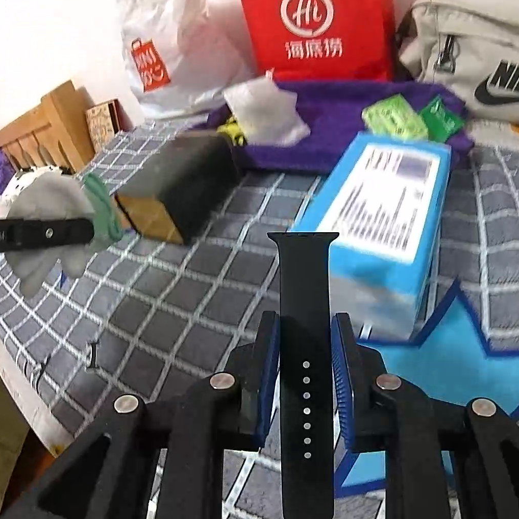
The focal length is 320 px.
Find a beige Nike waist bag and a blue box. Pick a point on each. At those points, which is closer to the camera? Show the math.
Beige Nike waist bag: at (518, 72), depth: about 32.0 cm
Blue box: at (382, 195), depth: about 21.3 cm
Depths: 21.3 < 32.0
Closer to the camera: blue box
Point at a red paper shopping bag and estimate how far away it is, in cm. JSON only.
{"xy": [317, 3], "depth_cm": 37.1}
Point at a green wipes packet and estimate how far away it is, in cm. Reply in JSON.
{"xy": [391, 116], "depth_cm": 33.3}
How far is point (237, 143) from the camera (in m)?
0.34
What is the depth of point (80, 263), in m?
0.18
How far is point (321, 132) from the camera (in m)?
0.40
